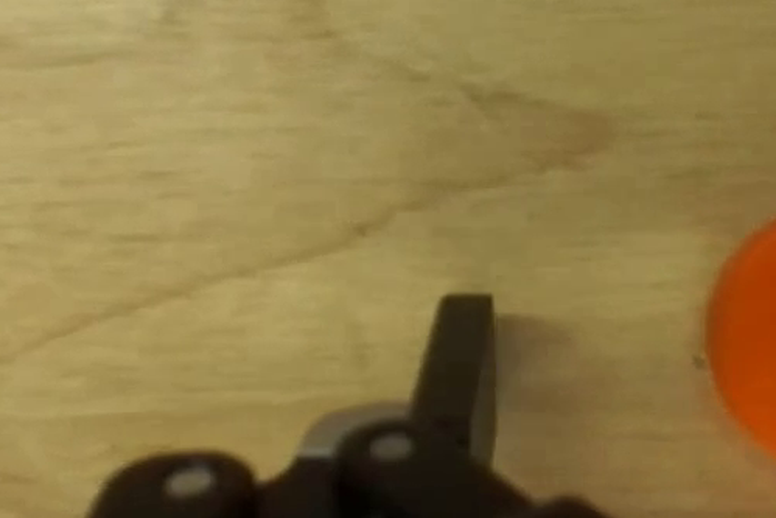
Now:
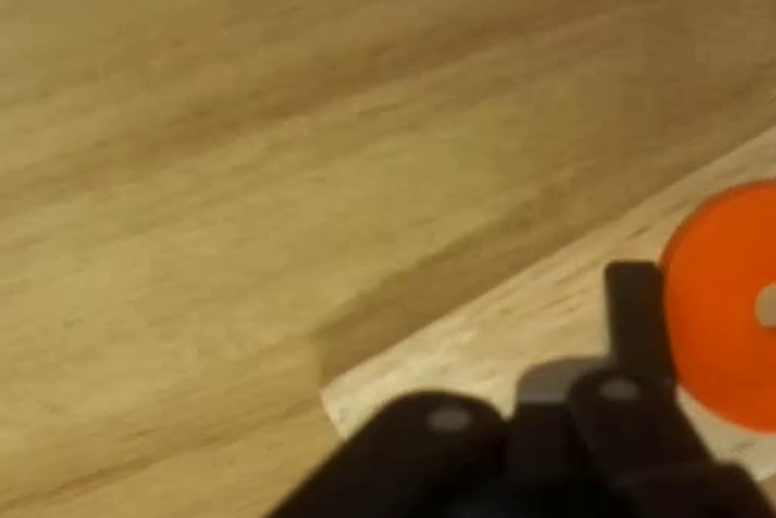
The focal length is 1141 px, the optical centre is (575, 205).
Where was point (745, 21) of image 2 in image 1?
out of view
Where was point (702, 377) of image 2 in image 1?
moved
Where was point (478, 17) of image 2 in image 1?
out of view
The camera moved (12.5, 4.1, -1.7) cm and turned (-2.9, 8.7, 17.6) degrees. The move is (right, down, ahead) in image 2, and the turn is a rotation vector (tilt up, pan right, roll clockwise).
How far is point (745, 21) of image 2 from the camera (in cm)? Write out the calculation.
Same point in image 1: out of view, so can't triangulate
Depth by eye: about 20.6 cm
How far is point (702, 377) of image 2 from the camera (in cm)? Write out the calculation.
Same point in image 1: it moved, so can't triangulate
Depth by eye: about 16.6 cm
